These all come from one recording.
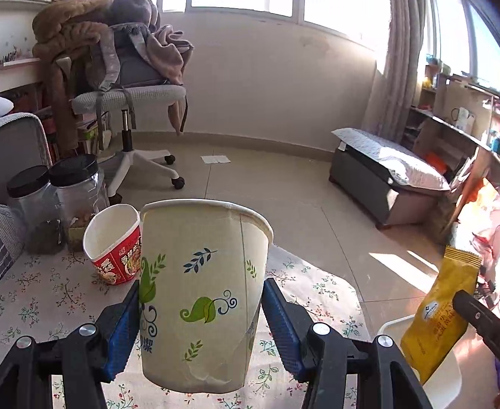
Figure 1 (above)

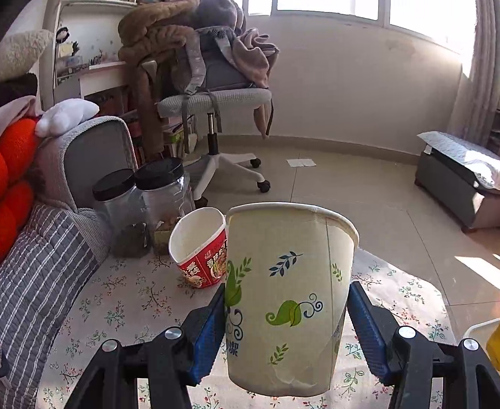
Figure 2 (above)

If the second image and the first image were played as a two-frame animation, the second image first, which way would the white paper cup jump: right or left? left
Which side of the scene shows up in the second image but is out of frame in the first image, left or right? left
